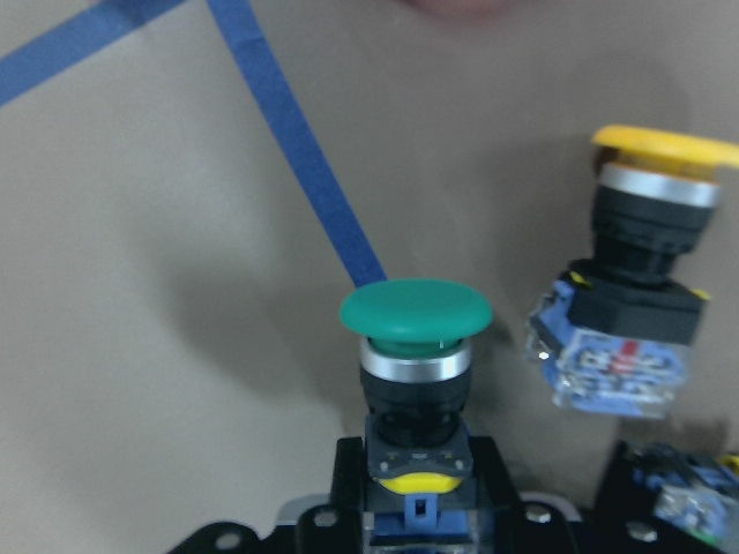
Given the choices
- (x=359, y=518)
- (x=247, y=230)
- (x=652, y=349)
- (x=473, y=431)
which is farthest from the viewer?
(x=473, y=431)

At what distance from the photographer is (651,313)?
6.13 inches

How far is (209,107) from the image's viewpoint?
0.579 ft

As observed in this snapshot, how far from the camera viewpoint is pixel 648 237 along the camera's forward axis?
15.4 cm

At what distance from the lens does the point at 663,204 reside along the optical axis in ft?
0.493

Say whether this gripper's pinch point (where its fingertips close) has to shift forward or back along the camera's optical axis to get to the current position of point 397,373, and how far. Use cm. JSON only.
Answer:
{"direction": "back", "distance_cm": 2.5}

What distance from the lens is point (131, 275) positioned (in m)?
0.187

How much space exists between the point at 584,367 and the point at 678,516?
0.203 ft

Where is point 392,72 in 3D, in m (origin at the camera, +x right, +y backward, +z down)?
(0.006, -0.175, -0.068)

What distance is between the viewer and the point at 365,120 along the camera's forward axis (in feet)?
0.585

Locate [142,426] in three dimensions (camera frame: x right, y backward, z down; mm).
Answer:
(-86, -199, 55)

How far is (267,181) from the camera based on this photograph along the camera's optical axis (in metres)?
0.182

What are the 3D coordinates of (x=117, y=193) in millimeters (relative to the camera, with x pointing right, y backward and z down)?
(-86, -181, -29)

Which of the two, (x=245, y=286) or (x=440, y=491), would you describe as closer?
(x=440, y=491)

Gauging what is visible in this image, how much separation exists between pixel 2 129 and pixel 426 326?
0.154 m

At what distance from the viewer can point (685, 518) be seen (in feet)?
0.568

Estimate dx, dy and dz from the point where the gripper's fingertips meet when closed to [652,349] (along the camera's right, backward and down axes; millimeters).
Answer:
(72, 0, -36)

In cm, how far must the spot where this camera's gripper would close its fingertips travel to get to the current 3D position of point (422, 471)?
2.9

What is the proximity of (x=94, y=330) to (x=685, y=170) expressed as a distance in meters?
0.199

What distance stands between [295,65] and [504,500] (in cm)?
14.2

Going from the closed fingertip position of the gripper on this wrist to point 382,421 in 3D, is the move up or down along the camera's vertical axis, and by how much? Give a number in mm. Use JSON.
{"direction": "up", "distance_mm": 20}

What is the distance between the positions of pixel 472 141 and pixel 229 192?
8.4 cm

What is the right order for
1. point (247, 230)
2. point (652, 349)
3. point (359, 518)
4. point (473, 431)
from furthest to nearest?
point (473, 431)
point (247, 230)
point (652, 349)
point (359, 518)

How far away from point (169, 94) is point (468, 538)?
0.157 metres

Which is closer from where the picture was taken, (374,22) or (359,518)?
(359,518)

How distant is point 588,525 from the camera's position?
10.5 cm

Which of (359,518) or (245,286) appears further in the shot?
(245,286)
